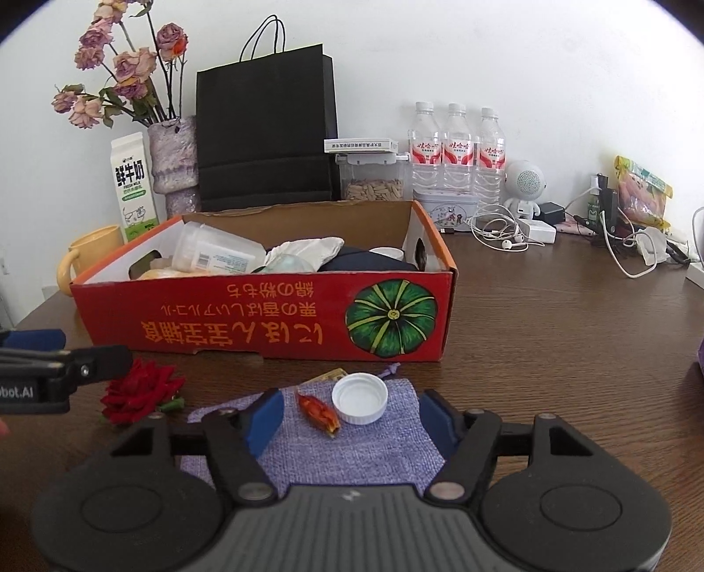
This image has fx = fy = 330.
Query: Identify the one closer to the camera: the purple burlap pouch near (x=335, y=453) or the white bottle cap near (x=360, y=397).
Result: purple burlap pouch
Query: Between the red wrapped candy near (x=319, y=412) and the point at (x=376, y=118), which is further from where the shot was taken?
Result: point at (x=376, y=118)
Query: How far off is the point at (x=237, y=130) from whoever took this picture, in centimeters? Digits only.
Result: 48
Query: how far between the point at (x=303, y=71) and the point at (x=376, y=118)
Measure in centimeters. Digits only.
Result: 18
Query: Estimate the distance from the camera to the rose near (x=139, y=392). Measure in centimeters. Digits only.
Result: 17
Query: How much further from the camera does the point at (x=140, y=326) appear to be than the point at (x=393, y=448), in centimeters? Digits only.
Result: 8
